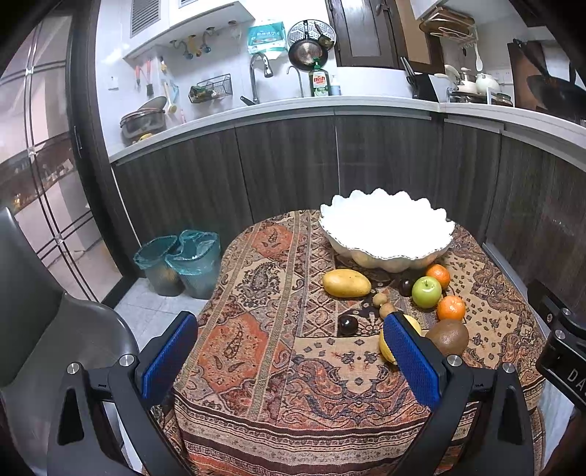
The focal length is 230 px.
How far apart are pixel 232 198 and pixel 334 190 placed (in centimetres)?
45.6

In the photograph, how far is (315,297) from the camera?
1.155 feet

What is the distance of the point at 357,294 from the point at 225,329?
0.676ft

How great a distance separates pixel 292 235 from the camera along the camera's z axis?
20.62 inches

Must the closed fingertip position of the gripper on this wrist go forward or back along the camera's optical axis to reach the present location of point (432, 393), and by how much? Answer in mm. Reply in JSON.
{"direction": "back", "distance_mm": 77}

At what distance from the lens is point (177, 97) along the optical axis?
3.851 feet

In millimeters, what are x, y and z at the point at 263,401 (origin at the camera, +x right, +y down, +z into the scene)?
(-31, 175, 214)

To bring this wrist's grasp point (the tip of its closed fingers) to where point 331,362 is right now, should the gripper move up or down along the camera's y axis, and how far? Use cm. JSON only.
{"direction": "down", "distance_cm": 10.5}

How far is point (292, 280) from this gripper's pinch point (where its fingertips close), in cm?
26.5

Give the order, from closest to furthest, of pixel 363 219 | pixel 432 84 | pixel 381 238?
pixel 381 238 → pixel 363 219 → pixel 432 84

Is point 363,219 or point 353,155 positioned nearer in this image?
point 363,219

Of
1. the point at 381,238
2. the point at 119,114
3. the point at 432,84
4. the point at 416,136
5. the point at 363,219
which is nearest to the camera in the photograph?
the point at 381,238

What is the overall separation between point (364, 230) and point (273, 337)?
1.066 feet

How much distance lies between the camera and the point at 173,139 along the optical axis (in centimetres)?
85.2

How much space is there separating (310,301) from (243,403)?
0.186m

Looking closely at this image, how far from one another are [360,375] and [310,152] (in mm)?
799

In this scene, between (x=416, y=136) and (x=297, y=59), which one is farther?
(x=297, y=59)

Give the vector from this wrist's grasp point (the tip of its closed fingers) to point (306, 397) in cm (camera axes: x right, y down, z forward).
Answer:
(1.7, 13.2, 8.4)

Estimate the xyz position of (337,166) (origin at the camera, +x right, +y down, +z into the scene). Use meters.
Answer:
(0.184, -0.328, 0.844)

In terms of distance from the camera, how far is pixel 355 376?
23.0cm

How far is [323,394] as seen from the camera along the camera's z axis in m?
0.215

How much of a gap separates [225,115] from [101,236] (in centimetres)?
104.9

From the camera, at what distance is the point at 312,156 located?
0.838 meters

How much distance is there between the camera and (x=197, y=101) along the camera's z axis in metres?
1.158

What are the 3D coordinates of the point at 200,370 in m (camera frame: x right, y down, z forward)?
(-0.120, 0.161, 0.251)

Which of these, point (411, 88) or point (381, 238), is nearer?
point (381, 238)

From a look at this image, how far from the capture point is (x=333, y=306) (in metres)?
0.333
